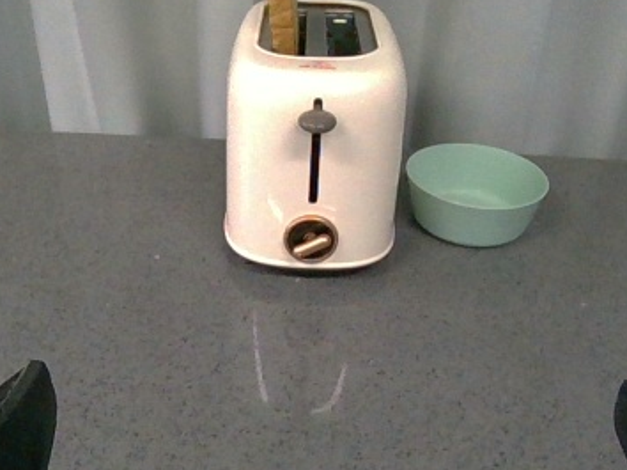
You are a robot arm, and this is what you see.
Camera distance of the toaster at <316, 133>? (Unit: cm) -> 46.1
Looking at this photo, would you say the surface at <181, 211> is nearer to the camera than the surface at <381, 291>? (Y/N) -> N
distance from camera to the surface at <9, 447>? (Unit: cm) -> 8.3
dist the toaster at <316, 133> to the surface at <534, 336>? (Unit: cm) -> 21.1
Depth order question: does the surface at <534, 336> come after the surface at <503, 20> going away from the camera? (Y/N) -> N
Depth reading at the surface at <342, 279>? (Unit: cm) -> 55.6
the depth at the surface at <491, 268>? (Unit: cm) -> 57.9
